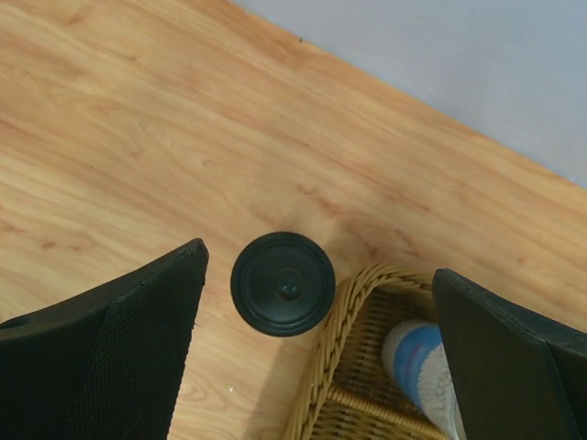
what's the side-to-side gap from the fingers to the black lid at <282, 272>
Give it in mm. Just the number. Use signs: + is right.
-22

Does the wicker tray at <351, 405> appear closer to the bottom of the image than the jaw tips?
yes

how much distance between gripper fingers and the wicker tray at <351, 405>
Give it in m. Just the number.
0.163

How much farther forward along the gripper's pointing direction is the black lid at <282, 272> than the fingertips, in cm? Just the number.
4.3

